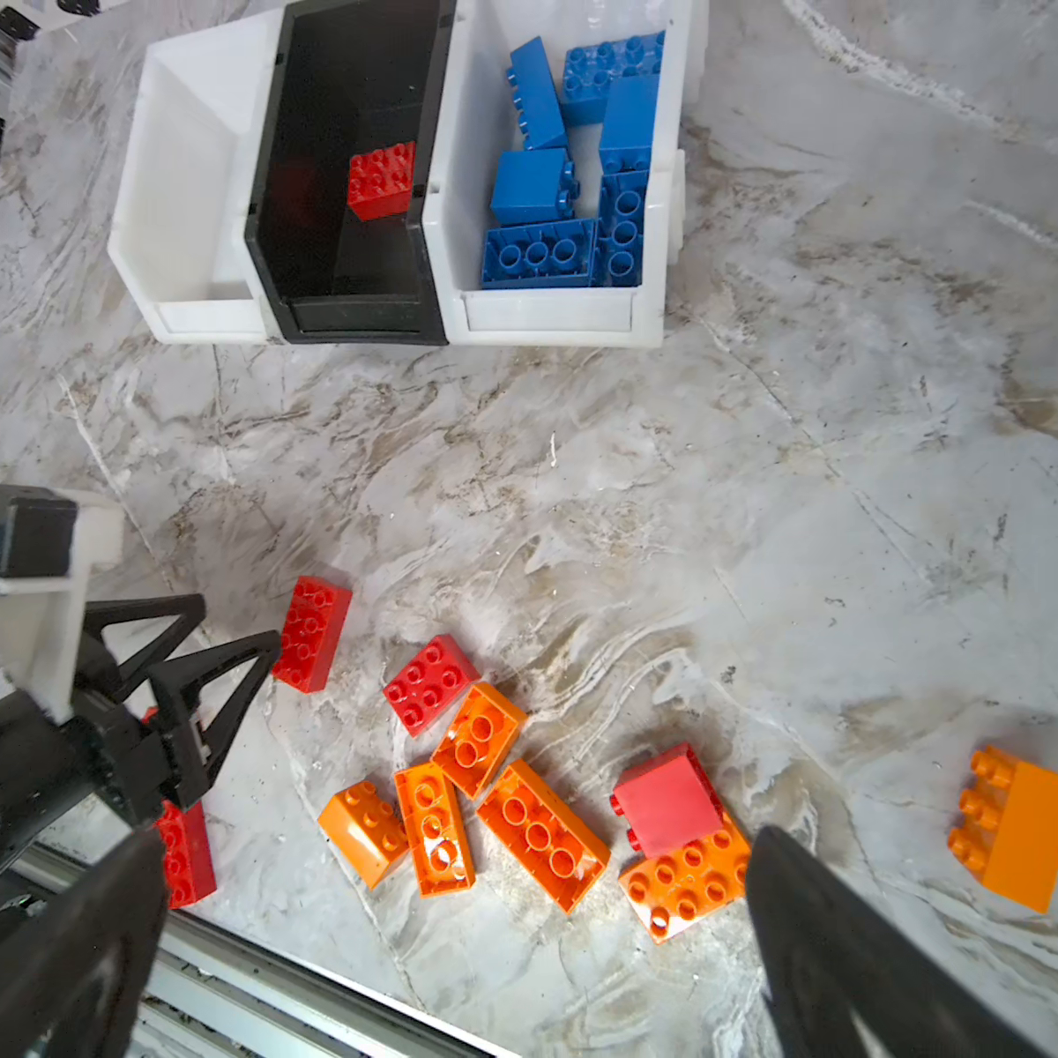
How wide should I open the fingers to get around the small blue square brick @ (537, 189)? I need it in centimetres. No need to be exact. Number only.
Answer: 5
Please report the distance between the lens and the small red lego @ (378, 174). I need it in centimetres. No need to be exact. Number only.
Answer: 39
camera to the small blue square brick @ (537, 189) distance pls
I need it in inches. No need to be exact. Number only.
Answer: 13
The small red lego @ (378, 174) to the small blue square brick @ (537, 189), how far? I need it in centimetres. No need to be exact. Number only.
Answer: 12
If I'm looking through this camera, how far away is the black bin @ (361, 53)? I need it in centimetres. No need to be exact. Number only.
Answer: 37
